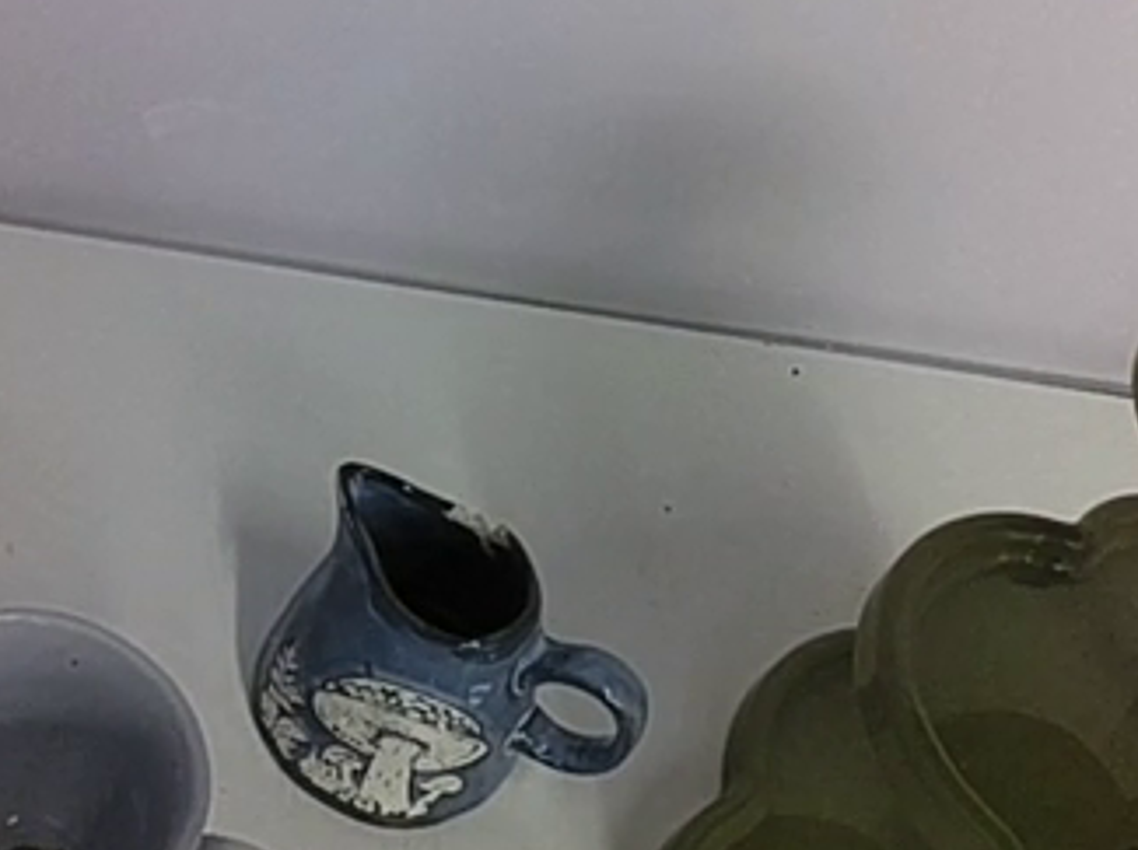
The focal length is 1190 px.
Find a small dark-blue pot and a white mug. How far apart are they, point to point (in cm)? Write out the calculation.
Small dark-blue pot: pixel (407, 676), depth ≈ 32.8 cm
White mug: pixel (43, 764), depth ≈ 28.0 cm
Difference across the image ≈ 9.5 cm
Depth difference = 32.8 − 28.0 = 4.8 cm
Straight-line distance = √(difference across the image² + depth difference²) = √(9.5² + 4.8²) = 10.6 cm
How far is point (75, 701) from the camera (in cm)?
27.4
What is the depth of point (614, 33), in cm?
50.9
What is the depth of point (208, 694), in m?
0.371
